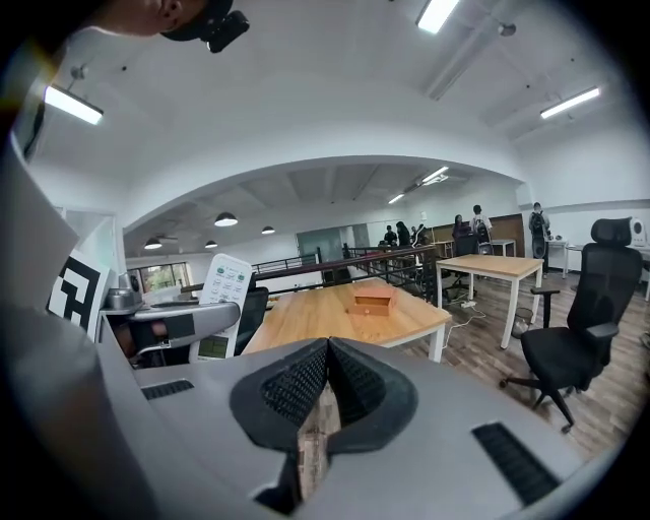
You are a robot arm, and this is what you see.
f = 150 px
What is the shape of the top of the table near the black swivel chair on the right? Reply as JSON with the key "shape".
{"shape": "rectangular"}
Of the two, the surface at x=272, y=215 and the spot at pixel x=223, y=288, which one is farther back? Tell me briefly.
The surface at x=272, y=215 is the more distant one.
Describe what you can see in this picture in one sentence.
A fisheye view past black-padded gripper fingers shows a white-walled, office-like room with wooden-topped tables, a black swivel chair, hanging lamps and several people in the background.
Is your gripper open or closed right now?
Closed, or nearly so
